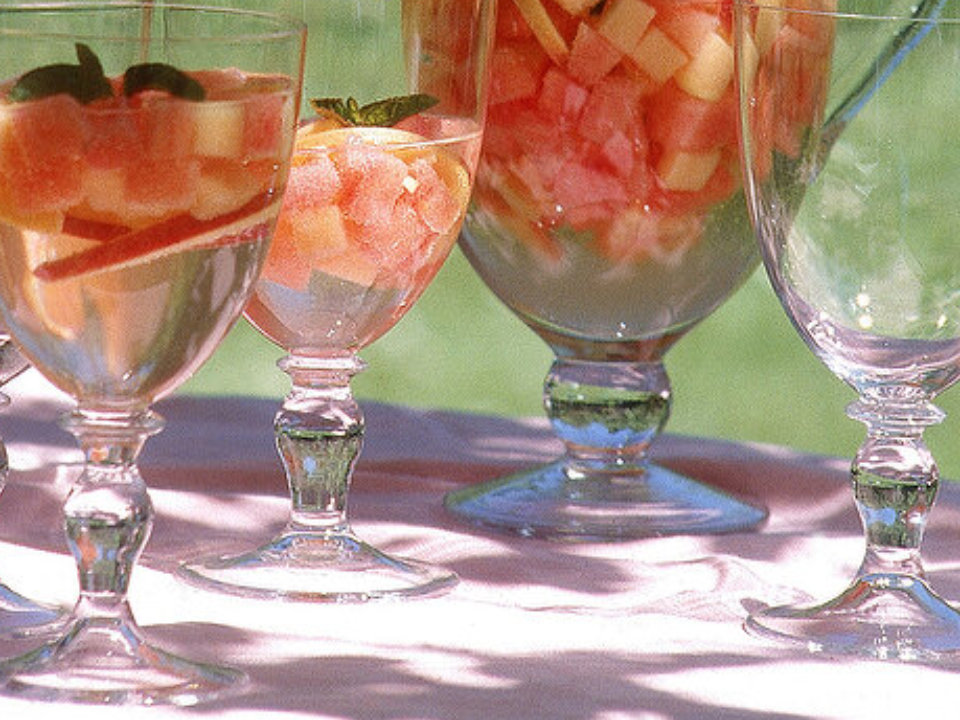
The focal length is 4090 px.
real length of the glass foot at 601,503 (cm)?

Based on the photo, the length of the glass foot at 601,503 is estimated at 9.1 centimeters.

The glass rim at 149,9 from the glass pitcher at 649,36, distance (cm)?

The actual distance between the glass rim at 149,9 and the glass pitcher at 649,36 is close to 22.4 centimeters.

